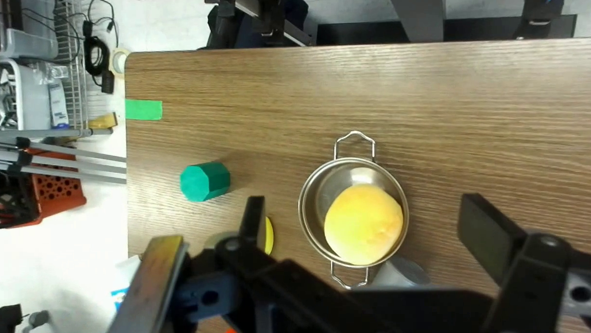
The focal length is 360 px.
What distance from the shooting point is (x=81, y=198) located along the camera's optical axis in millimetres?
1581

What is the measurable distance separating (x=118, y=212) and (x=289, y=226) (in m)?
1.38

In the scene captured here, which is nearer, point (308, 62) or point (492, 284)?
point (492, 284)

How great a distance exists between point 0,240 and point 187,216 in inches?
81.84

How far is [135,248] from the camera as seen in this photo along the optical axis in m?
0.49

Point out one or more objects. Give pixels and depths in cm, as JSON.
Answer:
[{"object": "metal pot", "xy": [323, 189], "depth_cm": 37.2}]

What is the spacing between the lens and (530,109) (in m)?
0.30

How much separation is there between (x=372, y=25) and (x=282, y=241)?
73.6cm

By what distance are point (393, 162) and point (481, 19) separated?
69.0 centimetres

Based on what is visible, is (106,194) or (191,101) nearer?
(191,101)

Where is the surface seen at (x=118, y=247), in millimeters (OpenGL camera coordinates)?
(-773, -352, -1569)

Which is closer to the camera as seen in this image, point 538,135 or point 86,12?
point 538,135

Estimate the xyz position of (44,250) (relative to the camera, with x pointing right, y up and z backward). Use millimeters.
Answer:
(-1235, -417, -1778)

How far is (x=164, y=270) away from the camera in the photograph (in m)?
0.10

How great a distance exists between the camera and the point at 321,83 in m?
0.37

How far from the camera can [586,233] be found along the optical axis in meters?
0.29

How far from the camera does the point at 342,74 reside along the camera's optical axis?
0.36m

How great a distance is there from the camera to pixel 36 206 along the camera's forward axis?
1379 mm
